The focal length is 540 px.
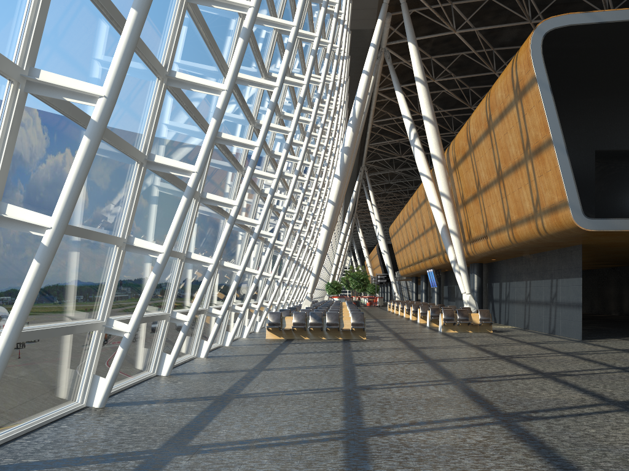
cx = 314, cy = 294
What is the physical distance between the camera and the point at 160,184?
7.97 m

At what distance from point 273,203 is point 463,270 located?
35.5ft

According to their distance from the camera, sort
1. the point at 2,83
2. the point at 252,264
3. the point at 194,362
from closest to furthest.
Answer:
the point at 2,83
the point at 194,362
the point at 252,264

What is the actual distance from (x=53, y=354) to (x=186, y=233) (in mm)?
4078

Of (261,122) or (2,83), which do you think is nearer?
(2,83)

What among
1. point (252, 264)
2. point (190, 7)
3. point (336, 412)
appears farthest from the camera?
point (252, 264)

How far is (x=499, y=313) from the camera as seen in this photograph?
2596 cm

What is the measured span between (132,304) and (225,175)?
4282mm

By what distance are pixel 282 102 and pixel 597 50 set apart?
891cm

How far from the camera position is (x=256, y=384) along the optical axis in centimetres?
882

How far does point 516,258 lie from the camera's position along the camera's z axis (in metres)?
23.5

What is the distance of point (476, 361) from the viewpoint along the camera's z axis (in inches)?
466

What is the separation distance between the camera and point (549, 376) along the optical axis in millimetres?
9747

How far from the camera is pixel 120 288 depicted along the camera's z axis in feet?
24.5

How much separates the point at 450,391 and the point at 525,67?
32.5 feet

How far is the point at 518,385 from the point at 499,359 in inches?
142

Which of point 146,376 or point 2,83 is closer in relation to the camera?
point 2,83

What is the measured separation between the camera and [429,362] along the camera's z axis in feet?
38.4

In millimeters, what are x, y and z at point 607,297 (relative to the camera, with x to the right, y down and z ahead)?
(20014, 243, 37031)

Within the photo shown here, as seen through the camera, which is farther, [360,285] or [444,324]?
[360,285]

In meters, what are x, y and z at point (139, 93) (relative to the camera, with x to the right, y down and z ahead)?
(-2.12, -2.43, 6.55)

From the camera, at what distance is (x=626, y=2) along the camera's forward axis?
1211 inches

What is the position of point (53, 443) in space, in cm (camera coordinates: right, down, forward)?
(-261, 149, 541)
